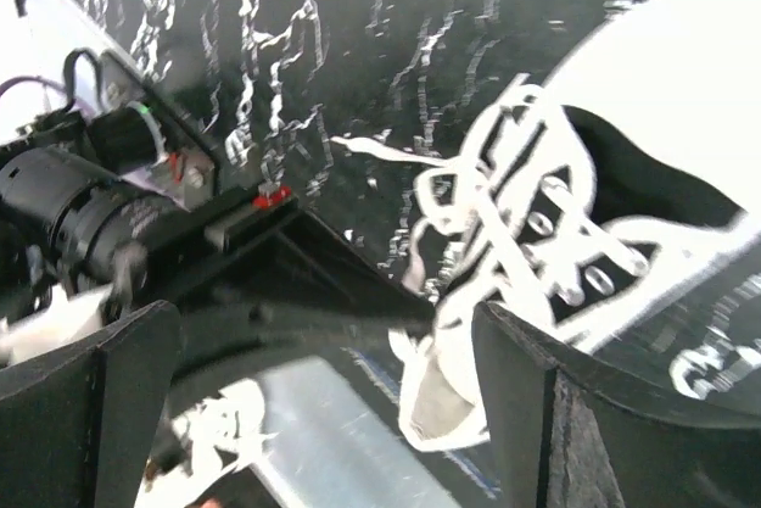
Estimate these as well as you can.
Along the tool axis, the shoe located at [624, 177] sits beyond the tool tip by 2.3 inches.
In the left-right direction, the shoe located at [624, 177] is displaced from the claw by 4.2 inches right.
